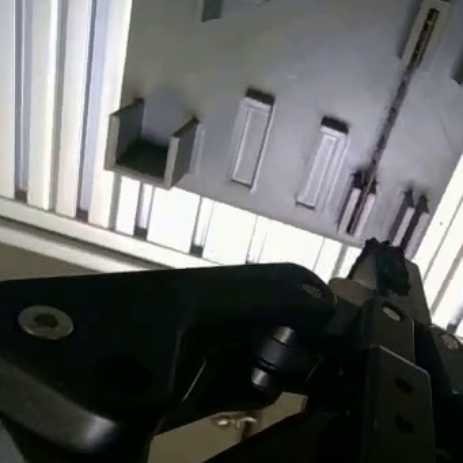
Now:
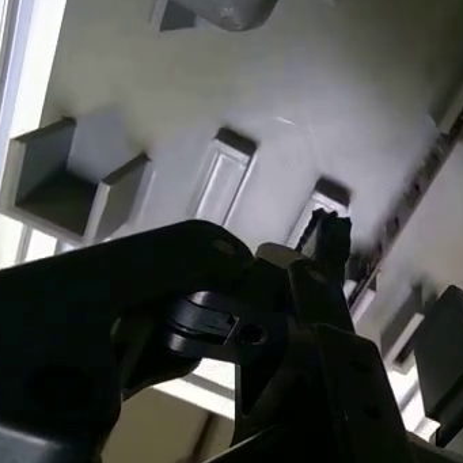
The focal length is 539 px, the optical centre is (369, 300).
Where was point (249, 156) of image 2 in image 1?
[270, 106]
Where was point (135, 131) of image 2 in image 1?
[187, 101]
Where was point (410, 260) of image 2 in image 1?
[400, 171]
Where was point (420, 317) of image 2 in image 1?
[412, 209]
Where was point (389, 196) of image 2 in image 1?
[375, 121]
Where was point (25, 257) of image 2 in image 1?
[117, 211]
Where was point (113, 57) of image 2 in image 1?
[166, 49]
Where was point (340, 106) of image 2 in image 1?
[330, 59]
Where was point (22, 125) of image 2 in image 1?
[107, 110]
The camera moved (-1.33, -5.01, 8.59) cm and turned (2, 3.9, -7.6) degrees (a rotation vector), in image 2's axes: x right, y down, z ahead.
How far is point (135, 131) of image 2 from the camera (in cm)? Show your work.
Same point in image 1: (187, 101)
Lens distortion: small
With the camera's turn undone = (187, 101) rotated by (-2, -3.9, 7.6) degrees = (175, 93)
Shift in x = 175 - 135 = 40 px
Pixels from centre = 175 - 369 = -194 px
Depth = (focal length × move right - pixels from centre × move ahead) / shift = (539 × (-1.33) - (-194) × 8.59) / 40 = (-716.87 - (-1666.46)) / 40 = 949.59 / 40 = 23.7 cm
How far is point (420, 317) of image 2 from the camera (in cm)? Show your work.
Same point in image 1: (412, 209)
Lens distortion: small
With the camera's turn undone = (412, 209) rotated by (-2, -3.9, 7.6) degrees = (386, 233)
Shift in y = 233 - 317 = -84 px
Pixels from centre = 233 - 300 = -67 px
Depth = (focal length × move down - pixels from centre × move ahead) / shift = (539 × (-5.01) - (-67) × 8.59) / (-84) = (-2700.39 - (-575.53)) / (-84) = -2124.86 / (-84) = 25.3 cm
